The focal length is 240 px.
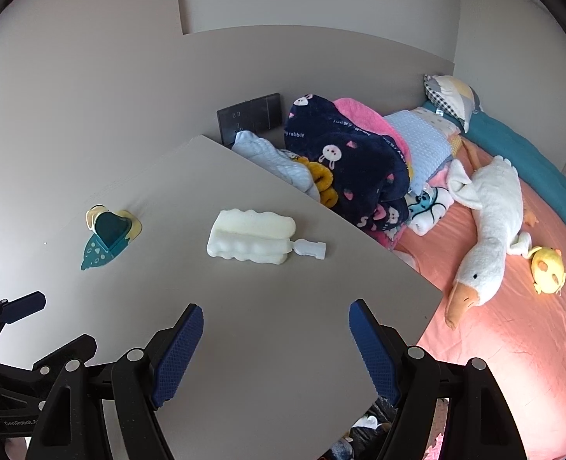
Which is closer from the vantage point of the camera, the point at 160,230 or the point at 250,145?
the point at 160,230

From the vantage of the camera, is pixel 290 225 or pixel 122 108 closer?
pixel 290 225

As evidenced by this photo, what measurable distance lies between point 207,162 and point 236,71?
0.734 feet

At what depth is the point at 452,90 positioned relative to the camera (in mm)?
1034

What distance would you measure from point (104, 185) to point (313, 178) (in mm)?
389

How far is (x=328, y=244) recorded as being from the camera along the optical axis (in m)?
0.252

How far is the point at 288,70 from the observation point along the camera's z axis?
49.0 cm

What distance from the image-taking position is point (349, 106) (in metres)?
0.482

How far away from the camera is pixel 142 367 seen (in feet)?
0.208

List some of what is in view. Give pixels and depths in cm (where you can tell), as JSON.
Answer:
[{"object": "white goose toy", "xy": [486, 231]}, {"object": "black trash bag", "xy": [358, 438]}, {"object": "yellow plush", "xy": [546, 274]}, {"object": "bed", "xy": [509, 332]}, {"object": "dark socket panel", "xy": [249, 116], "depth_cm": 49.4}, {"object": "grey table", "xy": [276, 313], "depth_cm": 20.3}]

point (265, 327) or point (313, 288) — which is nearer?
point (265, 327)

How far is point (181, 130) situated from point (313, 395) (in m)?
0.469

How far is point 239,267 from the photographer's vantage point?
9.23 inches

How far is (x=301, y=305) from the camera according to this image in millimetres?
207

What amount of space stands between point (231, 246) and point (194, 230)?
0.073 meters

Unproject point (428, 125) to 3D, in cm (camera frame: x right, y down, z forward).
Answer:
(56.9, -41.6, 74.9)

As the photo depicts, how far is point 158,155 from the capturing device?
40.2 centimetres

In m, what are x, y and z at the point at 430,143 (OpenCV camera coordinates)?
(0.511, -0.306, 0.680)
